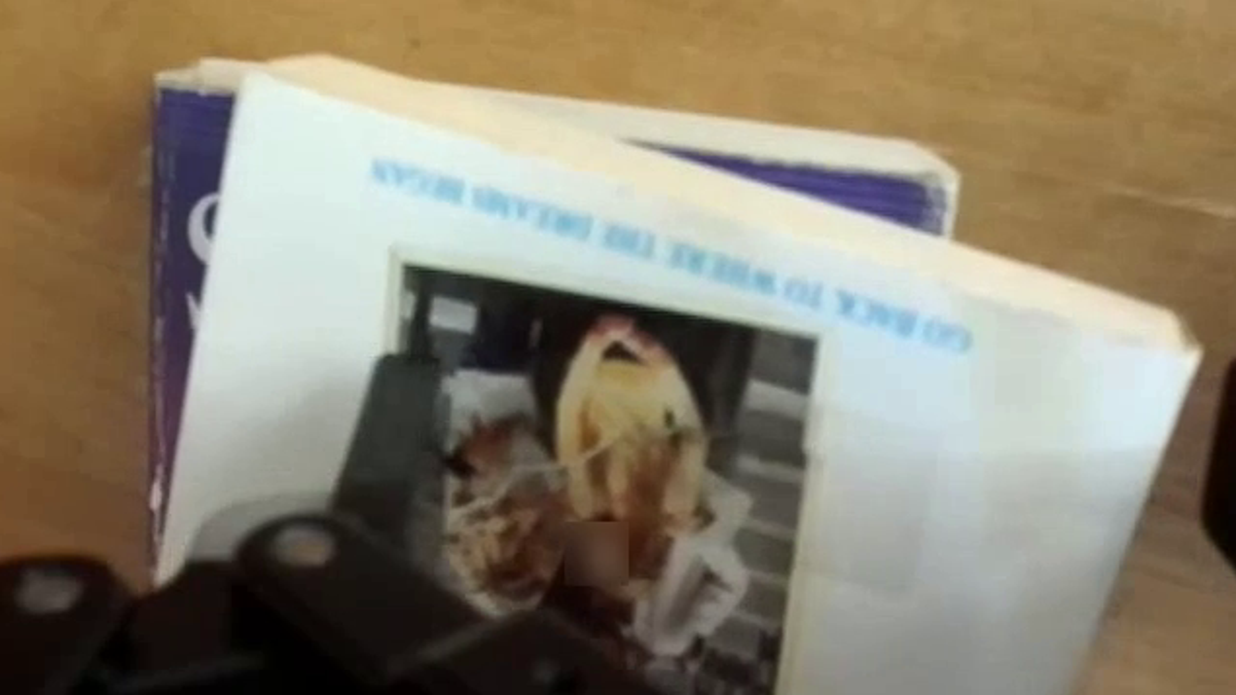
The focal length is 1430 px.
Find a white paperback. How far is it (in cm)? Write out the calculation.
Location: (806, 417)
Edge pixels: (206, 304), (1125, 546)
Span in pixels = √((1125 − 206)² + (546 − 304)²) = 950 px
Real span ≈ 10.5 cm
Distance = focal length × real span / span in pixels = 1430 × 10.5 / 950 = 15.8 cm
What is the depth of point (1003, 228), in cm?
18.8
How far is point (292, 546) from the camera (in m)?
0.114
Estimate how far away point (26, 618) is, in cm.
10.4
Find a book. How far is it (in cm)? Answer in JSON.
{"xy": [884, 178], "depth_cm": 16.5}
